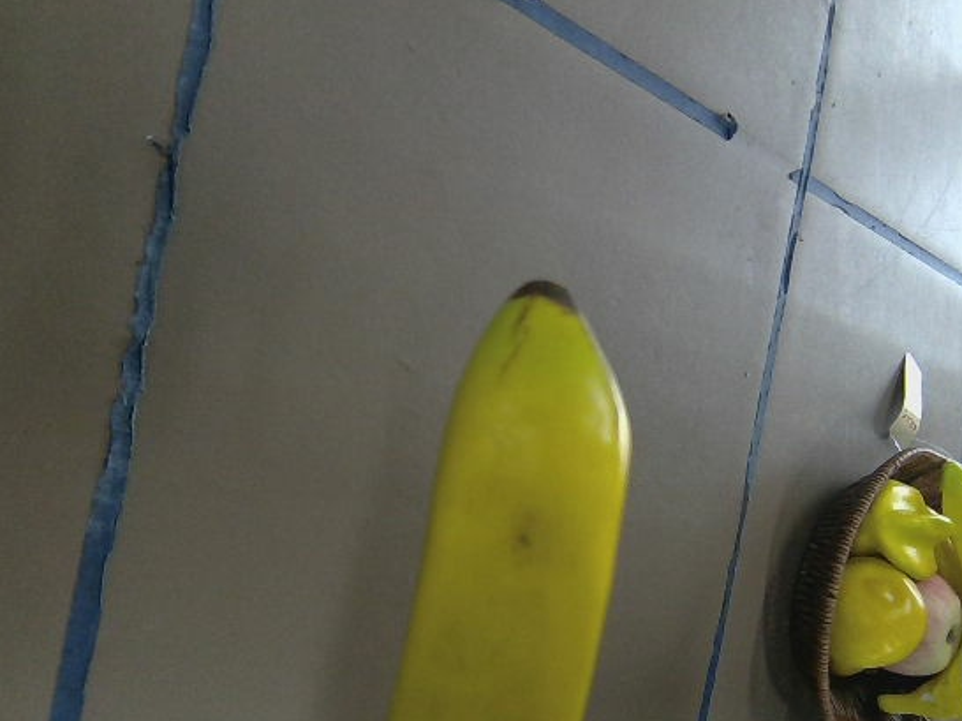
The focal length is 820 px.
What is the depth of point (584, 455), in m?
0.127
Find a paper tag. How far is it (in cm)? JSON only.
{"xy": [906, 425], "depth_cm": 67.4}
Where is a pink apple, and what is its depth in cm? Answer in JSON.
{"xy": [938, 649], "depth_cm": 59.1}
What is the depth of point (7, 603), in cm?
24.7
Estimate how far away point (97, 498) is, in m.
0.261
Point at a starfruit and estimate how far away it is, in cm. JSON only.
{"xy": [902, 531], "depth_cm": 56.2}
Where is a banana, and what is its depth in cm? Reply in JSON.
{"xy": [534, 457], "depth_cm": 12.6}
